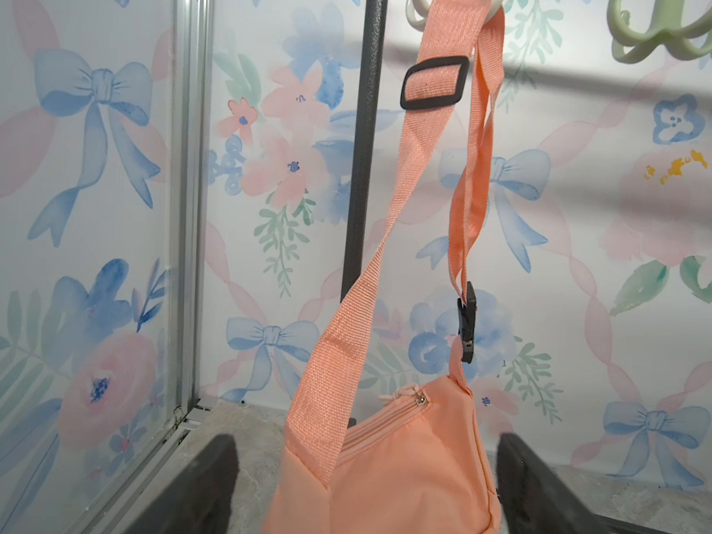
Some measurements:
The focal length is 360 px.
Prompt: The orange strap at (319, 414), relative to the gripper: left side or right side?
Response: Left.

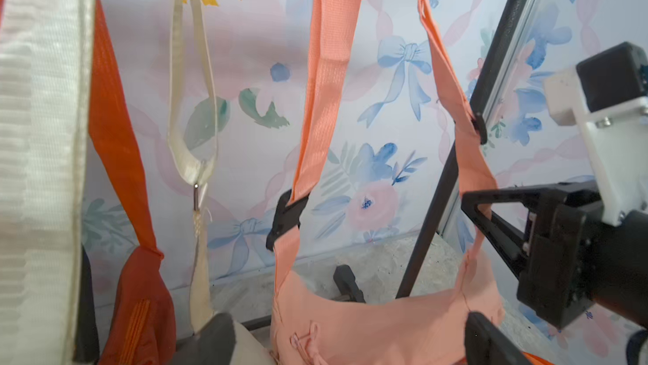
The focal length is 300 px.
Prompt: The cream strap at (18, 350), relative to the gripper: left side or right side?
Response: Left.

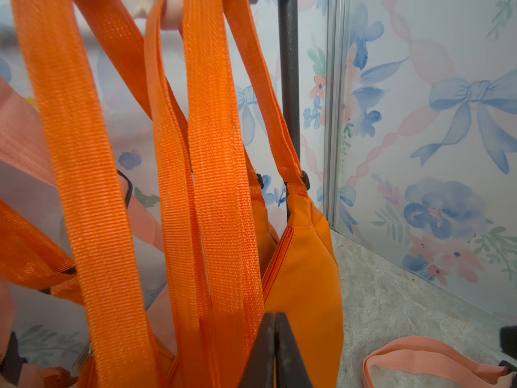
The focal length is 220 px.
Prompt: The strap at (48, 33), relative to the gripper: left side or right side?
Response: Left.

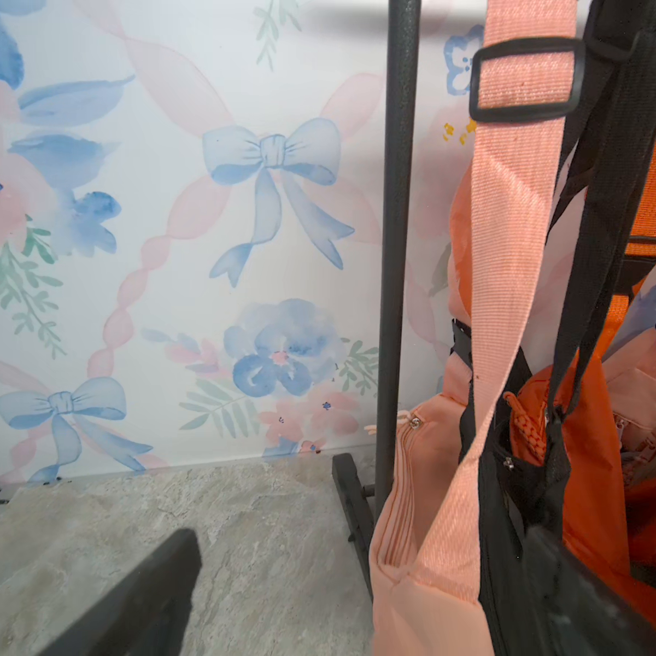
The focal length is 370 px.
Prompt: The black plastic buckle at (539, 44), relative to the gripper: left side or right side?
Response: Right.

